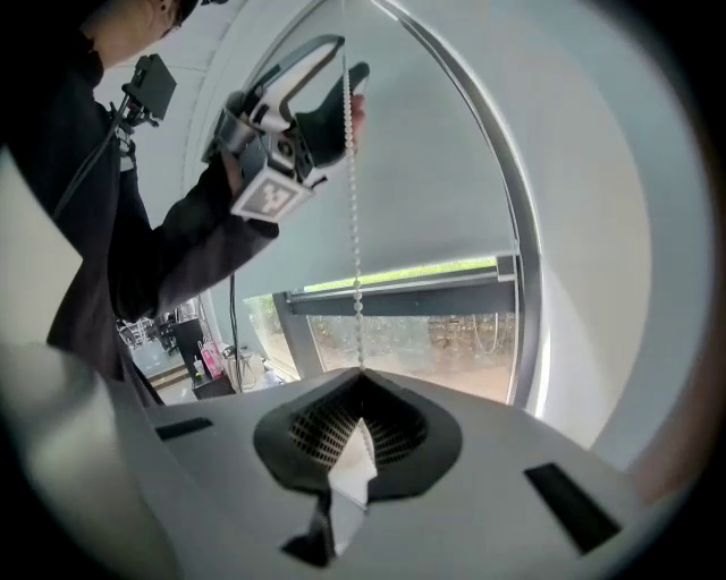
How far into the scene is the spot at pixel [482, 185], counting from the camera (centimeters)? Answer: 23.2 cm
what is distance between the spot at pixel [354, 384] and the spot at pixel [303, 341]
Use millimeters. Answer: 856 mm
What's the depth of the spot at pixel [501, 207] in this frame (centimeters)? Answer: 22.6 cm
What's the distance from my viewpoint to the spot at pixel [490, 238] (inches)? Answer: 9.7 in
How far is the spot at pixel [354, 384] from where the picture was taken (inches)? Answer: 3.7 in
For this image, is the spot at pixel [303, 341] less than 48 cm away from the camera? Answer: No
